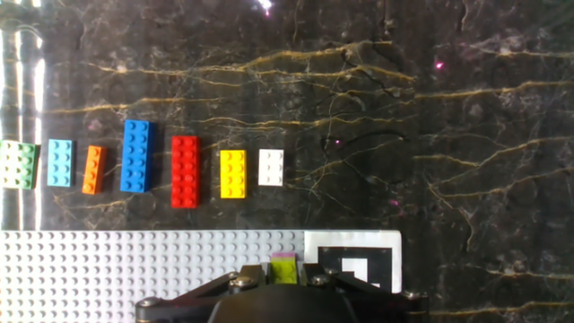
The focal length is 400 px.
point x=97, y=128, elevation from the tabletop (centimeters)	0.0
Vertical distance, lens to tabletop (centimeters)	27.6
